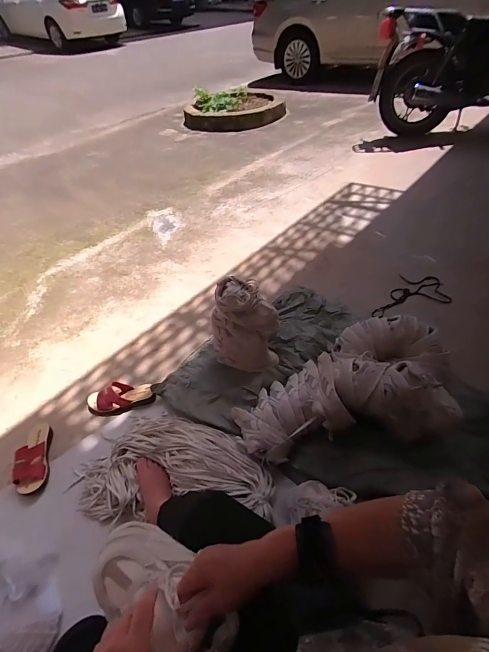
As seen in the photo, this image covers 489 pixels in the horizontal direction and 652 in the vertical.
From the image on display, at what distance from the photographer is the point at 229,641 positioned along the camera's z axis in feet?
1.405

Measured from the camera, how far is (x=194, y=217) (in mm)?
2355

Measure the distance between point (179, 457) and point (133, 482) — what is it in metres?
0.135

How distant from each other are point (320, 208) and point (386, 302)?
1.061 metres

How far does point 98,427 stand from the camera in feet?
3.832

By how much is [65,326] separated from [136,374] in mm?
510

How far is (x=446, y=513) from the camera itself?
0.311 meters

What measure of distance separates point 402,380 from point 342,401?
0.182 metres

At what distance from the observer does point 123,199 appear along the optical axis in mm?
2654

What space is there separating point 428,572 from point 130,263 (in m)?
1.905

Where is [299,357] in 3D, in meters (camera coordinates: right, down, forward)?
(0.199, 0.113, 1.264)

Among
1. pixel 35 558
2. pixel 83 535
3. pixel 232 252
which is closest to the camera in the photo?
pixel 35 558

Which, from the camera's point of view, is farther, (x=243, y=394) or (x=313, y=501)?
(x=243, y=394)

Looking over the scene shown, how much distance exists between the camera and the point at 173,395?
1.184 m

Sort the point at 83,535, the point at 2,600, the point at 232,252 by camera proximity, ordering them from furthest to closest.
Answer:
the point at 232,252
the point at 83,535
the point at 2,600

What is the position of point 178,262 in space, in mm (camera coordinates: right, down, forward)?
(-359, -343, 1913)

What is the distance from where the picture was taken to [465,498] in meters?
0.317

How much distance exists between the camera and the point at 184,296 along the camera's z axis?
1702mm

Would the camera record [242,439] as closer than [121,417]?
Yes

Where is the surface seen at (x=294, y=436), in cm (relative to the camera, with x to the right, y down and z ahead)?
(15.1, 33.2, 106.0)

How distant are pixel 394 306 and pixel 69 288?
1.580 m

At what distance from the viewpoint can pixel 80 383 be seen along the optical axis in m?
1.312

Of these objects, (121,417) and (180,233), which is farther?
(180,233)
